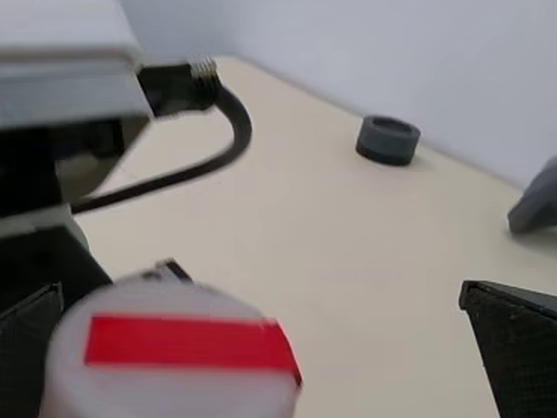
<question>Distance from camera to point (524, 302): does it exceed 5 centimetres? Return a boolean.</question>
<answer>true</answer>
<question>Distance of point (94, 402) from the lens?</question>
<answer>It's roughly 8.4 centimetres from the lens.</answer>
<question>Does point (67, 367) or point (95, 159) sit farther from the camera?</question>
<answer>Point (95, 159), I'd say.</answer>
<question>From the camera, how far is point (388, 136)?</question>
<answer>Around 68.8 centimetres.</answer>
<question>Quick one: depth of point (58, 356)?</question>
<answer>Estimated at 9.0 centimetres.</answer>
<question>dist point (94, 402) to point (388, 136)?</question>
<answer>I'd say 63.1 centimetres.</answer>
